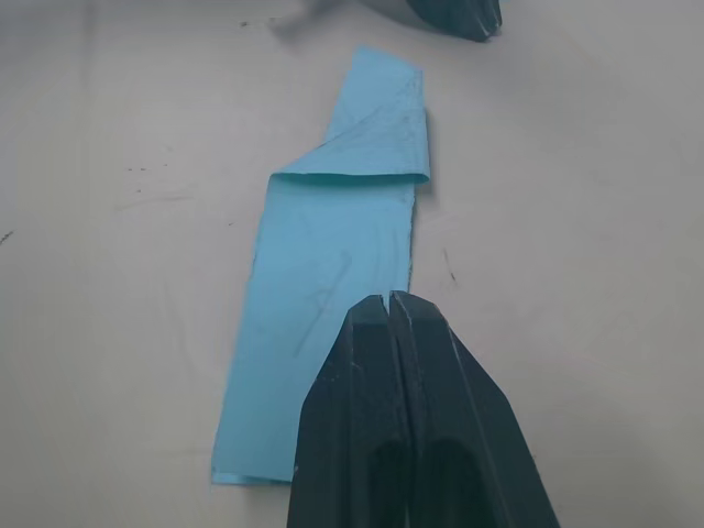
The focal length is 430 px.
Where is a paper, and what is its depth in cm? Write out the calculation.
Location: (333, 239)
Opposite edges: (254, 258), (406, 289)
Size in the image = √((406 − 254)² + (289 − 258)²) = 155 px
True size ≈ 4.3 cm
Depth = focal length × true size ÷ size in the image = 430 × 4.3 ÷ 155 = 11.9 cm
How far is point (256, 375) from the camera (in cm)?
10.0
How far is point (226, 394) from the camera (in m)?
0.100
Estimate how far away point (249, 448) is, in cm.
9.1
